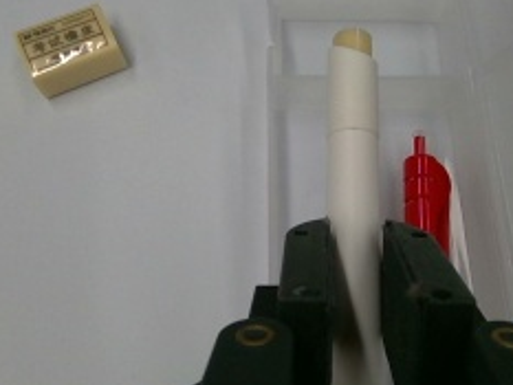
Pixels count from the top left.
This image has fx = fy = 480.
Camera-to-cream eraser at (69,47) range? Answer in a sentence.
Along the camera's viewing axis, the cream eraser at (69,47) is 7 inches out.

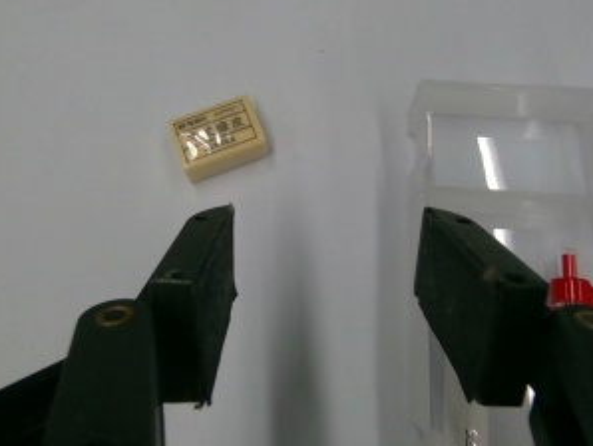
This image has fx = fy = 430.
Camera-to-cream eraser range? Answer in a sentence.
Along the camera's viewing axis, the cream eraser is 6 inches out.

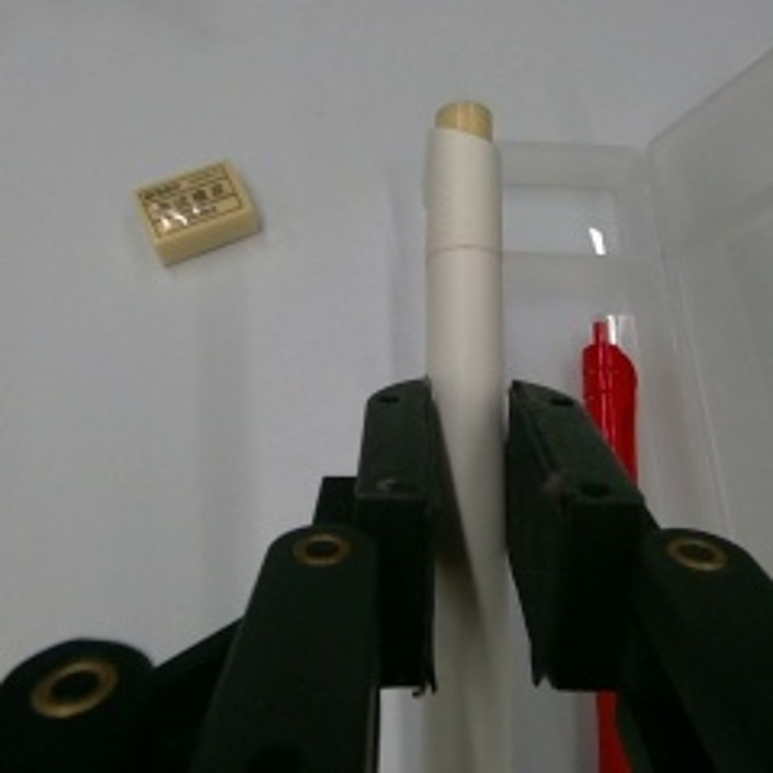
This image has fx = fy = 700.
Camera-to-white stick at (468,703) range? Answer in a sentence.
Along the camera's viewing axis, the white stick at (468,703) is 3 inches out.

